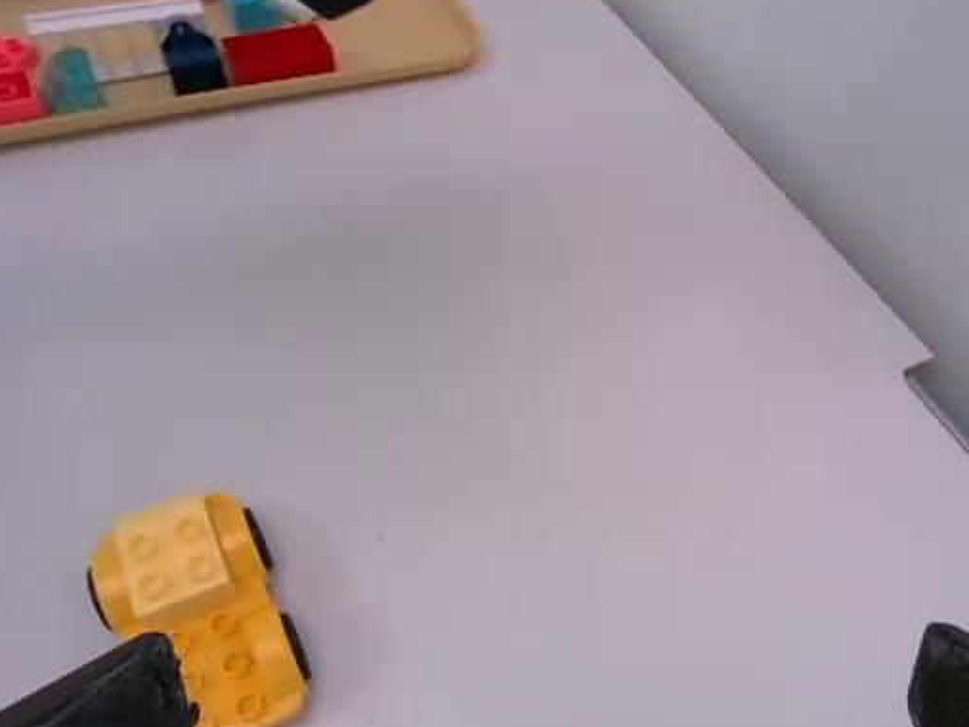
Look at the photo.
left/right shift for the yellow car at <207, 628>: 12.2 centimeters to the left
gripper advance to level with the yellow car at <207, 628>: 13.3 centimeters
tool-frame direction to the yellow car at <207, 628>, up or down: down
